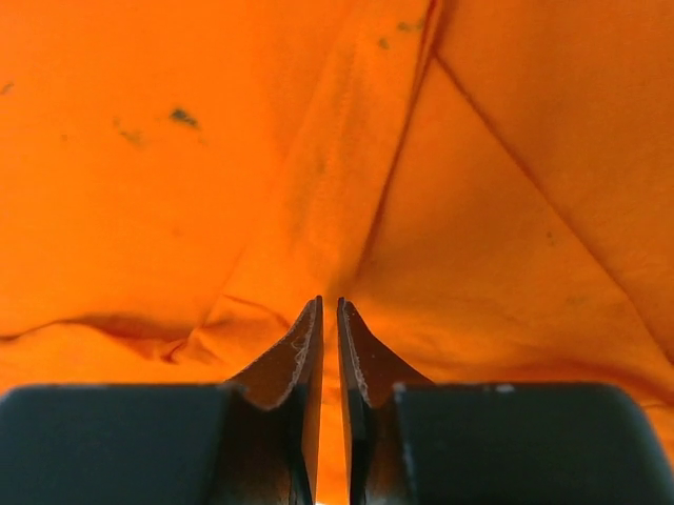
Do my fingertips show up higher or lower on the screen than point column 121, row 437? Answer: higher
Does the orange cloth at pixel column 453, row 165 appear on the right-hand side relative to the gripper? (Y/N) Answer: Y
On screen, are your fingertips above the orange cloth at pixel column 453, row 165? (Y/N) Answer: N
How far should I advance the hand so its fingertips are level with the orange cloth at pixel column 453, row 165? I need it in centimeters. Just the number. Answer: 2.1
